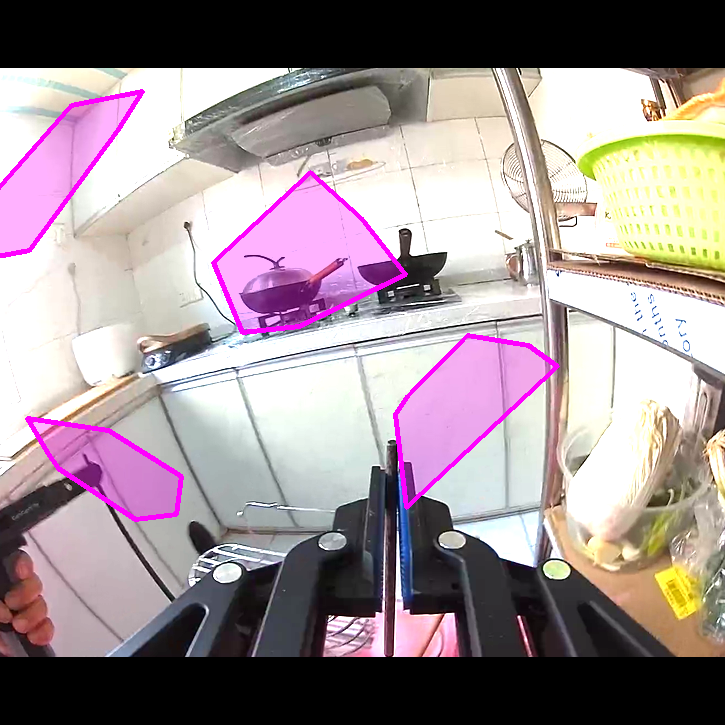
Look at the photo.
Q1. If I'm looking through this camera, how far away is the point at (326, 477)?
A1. From the viewpoint of this photo, the point at (326, 477) is 108.7 centimeters away.

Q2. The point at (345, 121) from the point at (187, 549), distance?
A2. The real-world distance between the point at (345, 121) and the point at (187, 549) is approximately 176.7 centimeters.

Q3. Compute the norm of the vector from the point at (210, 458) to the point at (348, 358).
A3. The segment joining the point at (210, 458) and the point at (348, 358) has a length of 67.4 centimeters.

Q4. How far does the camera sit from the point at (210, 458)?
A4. Judging by eye, the point at (210, 458) is 114.8 centimeters from the camera.

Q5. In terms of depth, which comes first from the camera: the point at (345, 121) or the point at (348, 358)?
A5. Of the two, the point at (345, 121) and the point at (348, 358), the one nearest the camera is the point at (348, 358).

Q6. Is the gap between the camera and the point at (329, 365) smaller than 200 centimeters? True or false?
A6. True.

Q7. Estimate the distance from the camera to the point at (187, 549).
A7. Seen from the camera, the point at (187, 549) lies at a depth of 103.1 centimeters.

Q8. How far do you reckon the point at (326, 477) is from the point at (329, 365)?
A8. A straight line from the point at (326, 477) to the point at (329, 365) would be 39.5 centimeters long.

